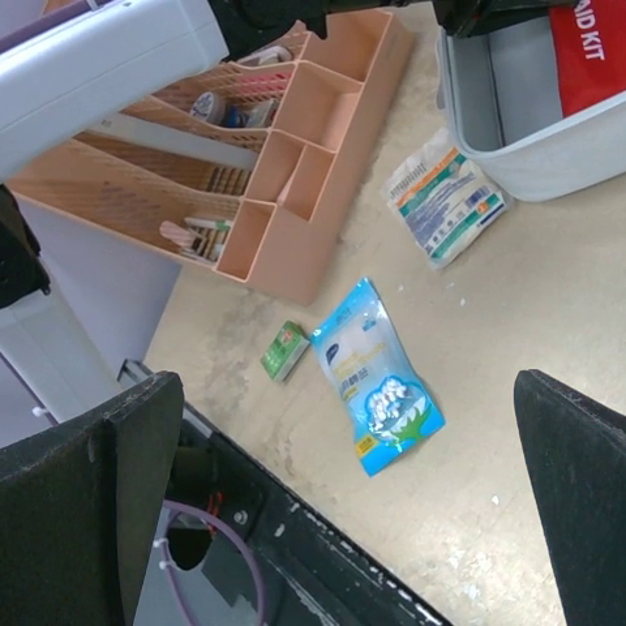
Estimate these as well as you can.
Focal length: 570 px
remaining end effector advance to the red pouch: 350 millimeters
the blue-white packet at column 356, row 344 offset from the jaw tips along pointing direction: 241 millimeters
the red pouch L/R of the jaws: Right
